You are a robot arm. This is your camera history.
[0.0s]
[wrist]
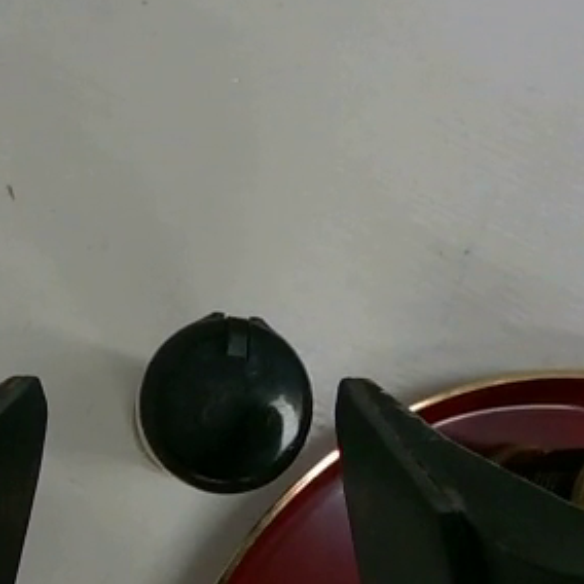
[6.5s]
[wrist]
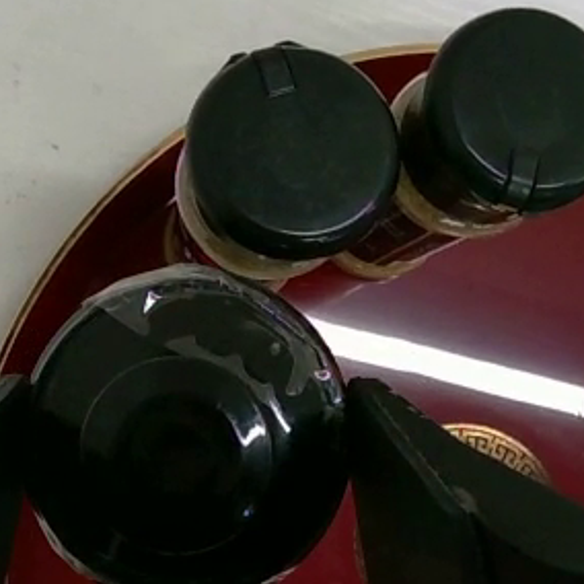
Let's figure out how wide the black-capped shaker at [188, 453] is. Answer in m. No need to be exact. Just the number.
0.06
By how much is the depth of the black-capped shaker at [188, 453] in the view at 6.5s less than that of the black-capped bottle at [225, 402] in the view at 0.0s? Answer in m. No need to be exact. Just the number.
0.06
